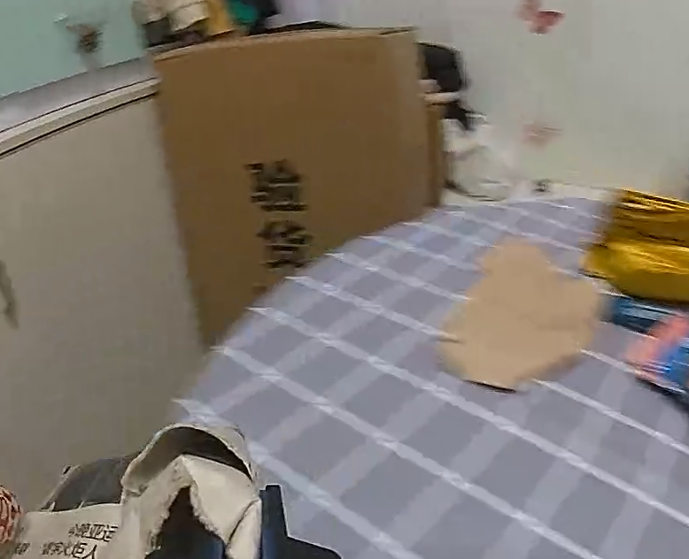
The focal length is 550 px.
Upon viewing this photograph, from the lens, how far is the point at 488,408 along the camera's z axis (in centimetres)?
22.3

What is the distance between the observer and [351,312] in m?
0.294

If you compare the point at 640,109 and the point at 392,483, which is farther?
the point at 640,109

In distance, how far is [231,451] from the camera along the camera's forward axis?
114mm

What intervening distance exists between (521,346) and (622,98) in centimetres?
141.1

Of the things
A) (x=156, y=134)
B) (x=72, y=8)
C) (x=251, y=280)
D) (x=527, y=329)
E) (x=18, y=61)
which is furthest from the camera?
(x=251, y=280)

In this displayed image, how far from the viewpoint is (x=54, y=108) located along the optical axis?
2.792ft

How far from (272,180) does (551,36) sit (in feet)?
3.069

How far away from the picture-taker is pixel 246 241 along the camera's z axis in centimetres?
106.3

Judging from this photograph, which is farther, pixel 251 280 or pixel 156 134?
pixel 251 280

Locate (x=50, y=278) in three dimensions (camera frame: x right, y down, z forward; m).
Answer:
(-0.455, -0.014, 0.767)

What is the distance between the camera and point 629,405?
0.219 meters

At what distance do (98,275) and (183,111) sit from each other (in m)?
0.346

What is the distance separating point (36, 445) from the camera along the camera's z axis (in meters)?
0.746

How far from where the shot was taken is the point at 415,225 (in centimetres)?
40.0

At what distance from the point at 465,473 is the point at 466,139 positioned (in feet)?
4.083

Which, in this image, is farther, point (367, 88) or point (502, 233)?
point (367, 88)

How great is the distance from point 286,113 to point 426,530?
841 millimetres

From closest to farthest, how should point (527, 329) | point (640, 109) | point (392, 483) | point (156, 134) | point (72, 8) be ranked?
point (392, 483), point (527, 329), point (72, 8), point (156, 134), point (640, 109)

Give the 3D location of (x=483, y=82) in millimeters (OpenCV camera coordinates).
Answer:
(404, -560, 1447)

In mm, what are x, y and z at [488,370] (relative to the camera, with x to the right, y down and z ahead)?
(66, 39, 240)

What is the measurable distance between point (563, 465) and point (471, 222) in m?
0.242

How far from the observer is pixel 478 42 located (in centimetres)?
139.7
